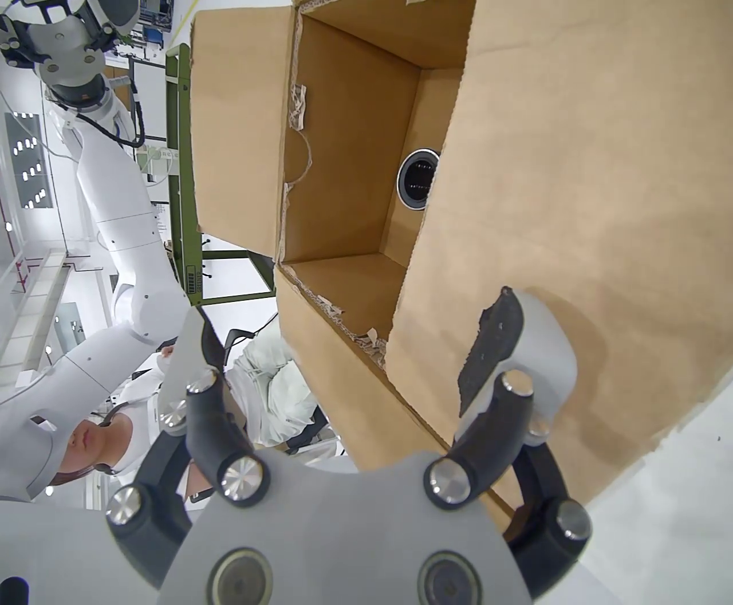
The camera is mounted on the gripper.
further back: the spot at (117, 207) or the spot at (324, 48): The spot at (117, 207).
the spot at (346, 480) vs the spot at (117, 290) farther: The spot at (117, 290).
the spot at (154, 18) depth estimate: 3995 millimetres.
the spot at (279, 440) depth estimate: 941 millimetres.
